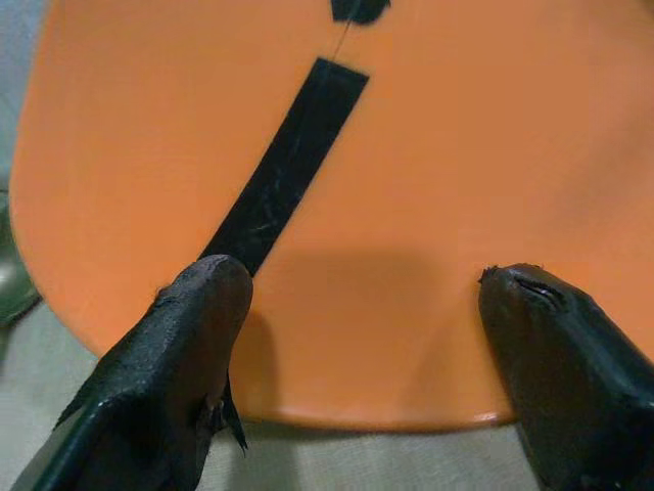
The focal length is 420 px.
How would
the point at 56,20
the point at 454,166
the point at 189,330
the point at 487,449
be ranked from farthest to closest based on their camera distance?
1. the point at 56,20
2. the point at 454,166
3. the point at 487,449
4. the point at 189,330

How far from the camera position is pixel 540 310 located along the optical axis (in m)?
0.077

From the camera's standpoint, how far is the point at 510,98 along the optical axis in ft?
0.392

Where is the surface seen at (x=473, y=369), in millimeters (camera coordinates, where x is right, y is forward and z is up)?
(34, 99, -30)

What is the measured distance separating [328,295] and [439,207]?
0.039 metres

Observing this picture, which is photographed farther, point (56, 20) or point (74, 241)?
point (56, 20)

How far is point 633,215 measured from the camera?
4.24 inches

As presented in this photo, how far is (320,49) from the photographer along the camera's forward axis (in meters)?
0.132

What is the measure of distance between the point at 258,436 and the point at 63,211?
90mm

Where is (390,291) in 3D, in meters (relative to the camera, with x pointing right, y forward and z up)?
(0.016, 0.111, -0.012)

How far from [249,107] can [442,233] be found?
7.2 cm

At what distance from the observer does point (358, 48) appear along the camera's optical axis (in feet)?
0.426

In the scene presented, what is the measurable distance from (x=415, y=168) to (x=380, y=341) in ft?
0.163

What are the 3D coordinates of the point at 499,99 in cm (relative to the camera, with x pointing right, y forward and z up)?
(4.9, 12.0, 4.2)

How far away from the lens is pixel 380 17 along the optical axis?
5.15 inches

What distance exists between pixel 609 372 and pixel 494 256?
0.166 ft

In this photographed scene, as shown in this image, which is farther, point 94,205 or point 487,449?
point 94,205

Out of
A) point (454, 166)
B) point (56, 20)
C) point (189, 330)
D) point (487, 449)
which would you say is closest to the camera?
point (189, 330)

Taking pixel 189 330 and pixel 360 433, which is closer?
pixel 189 330

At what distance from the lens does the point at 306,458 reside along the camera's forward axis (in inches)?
4.13

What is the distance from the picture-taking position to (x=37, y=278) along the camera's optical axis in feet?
0.403

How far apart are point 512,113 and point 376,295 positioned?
0.065m

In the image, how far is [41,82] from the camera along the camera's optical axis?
14.6cm
